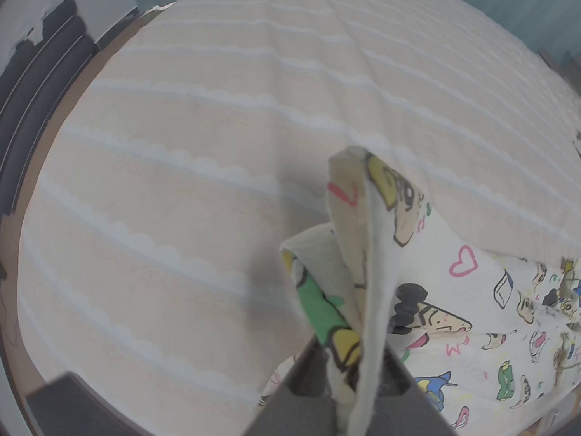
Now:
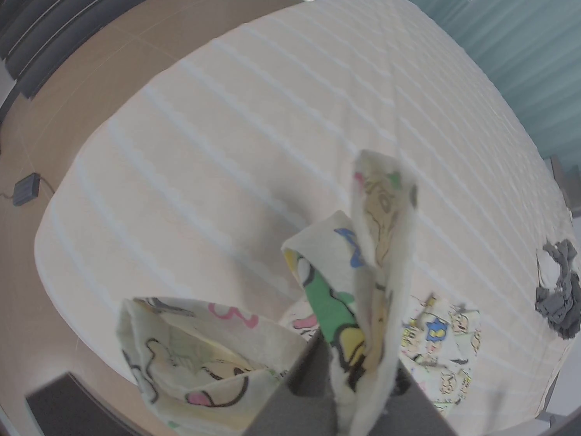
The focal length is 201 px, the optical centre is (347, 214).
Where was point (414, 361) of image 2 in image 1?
[505, 337]
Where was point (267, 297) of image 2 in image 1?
[215, 318]
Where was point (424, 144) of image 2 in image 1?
[392, 40]
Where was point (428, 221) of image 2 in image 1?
[441, 121]
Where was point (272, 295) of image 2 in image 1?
[222, 313]
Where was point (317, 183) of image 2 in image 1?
[247, 118]
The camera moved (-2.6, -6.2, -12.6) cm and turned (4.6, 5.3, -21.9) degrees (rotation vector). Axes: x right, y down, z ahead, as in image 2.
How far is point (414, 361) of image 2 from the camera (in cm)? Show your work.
In image 1: (505, 337)
Lens distortion: too large to triangulate
Estimated depth ≈ 25.9 cm
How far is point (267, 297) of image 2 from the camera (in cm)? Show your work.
In image 1: (215, 318)
Lens distortion: too large to triangulate
Estimated depth ≈ 22.8 cm
